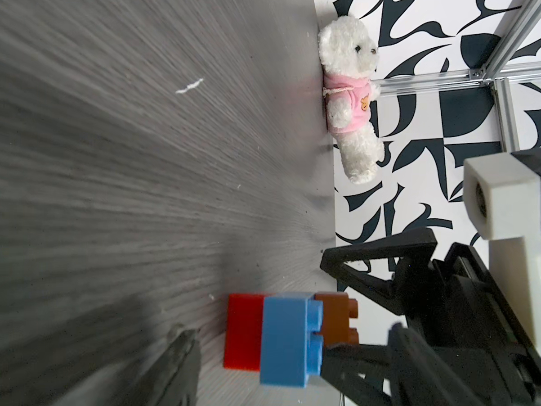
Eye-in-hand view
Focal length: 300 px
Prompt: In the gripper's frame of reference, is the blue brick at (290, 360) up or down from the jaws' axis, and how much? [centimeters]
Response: 3 centimeters down

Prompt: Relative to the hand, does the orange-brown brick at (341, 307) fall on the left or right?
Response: right

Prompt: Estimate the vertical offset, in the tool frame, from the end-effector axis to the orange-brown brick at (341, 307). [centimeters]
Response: 5 centimeters down

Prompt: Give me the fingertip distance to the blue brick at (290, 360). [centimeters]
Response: 3 centimeters

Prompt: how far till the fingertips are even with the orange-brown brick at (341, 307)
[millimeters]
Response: 54 millimeters

